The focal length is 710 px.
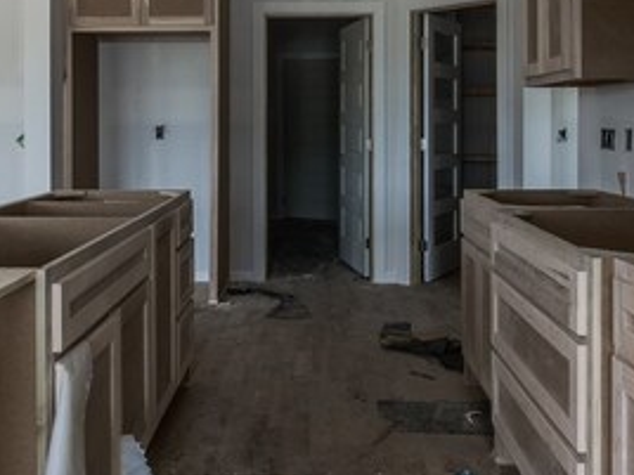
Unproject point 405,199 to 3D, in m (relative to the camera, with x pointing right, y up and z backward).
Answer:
(0.63, 0.30, -5.19)

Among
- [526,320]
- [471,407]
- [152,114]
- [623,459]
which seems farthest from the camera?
[152,114]

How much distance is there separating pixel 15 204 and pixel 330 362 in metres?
1.73

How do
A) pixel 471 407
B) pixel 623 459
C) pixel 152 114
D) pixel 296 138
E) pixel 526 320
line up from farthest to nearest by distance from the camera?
pixel 296 138
pixel 152 114
pixel 471 407
pixel 526 320
pixel 623 459

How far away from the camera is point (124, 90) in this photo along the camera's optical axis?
16.9 ft

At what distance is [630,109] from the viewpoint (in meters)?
2.94

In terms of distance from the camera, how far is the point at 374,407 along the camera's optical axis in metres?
3.17

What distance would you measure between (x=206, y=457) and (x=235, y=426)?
0.90ft

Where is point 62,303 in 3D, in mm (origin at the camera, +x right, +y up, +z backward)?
(-575, -141, -1624)

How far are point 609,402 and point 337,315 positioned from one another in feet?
9.33

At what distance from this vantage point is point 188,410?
3113 mm

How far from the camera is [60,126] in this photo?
14.2 feet

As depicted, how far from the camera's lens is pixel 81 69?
4.62 metres

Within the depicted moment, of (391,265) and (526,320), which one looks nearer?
(526,320)

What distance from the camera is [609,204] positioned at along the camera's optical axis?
2.92 metres

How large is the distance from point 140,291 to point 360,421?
114 centimetres

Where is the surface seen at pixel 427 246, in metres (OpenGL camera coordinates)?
(0.79, -0.04, -5.27)

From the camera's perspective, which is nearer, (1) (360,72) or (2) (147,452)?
(2) (147,452)

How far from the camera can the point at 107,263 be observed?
1.97 meters

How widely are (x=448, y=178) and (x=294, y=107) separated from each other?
3.80m

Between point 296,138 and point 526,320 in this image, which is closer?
point 526,320

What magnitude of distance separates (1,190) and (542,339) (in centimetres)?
463

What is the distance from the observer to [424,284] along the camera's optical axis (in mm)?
5262
